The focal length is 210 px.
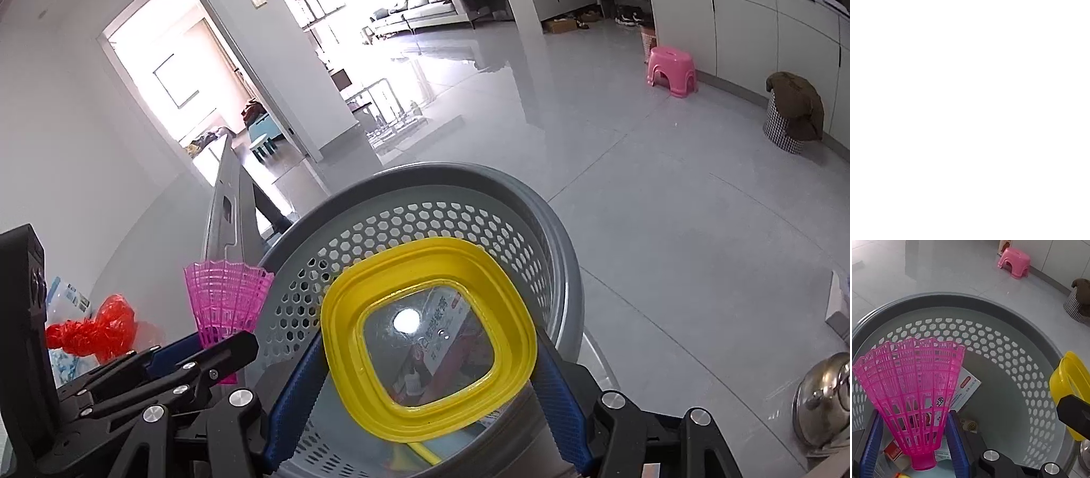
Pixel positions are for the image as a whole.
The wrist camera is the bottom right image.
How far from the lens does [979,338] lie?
1.009ft

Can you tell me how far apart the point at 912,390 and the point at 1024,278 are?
221.4 centimetres

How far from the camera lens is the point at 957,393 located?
31.0 cm

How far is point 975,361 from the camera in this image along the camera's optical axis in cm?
32.5

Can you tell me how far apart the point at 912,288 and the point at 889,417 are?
157.1 cm

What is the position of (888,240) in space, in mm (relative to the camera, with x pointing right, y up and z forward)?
(-889, 1434, 2060)

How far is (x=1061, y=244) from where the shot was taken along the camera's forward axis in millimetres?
1771

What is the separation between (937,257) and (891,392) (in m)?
2.141

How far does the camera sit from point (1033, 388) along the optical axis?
11.15 inches

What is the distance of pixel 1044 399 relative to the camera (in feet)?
0.856

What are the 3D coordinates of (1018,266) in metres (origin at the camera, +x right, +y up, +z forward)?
(0.526, 0.910, 1.932)

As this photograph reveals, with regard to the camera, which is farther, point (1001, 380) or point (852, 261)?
point (852, 261)

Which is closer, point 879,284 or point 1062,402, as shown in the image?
point 1062,402

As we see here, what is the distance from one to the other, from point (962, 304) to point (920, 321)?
0.062 metres

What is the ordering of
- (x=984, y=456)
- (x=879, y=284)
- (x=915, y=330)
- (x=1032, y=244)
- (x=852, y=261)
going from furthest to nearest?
(x=1032, y=244)
(x=852, y=261)
(x=879, y=284)
(x=915, y=330)
(x=984, y=456)

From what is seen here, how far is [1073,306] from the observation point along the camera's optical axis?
1.752 meters

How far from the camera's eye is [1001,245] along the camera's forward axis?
2.330 metres
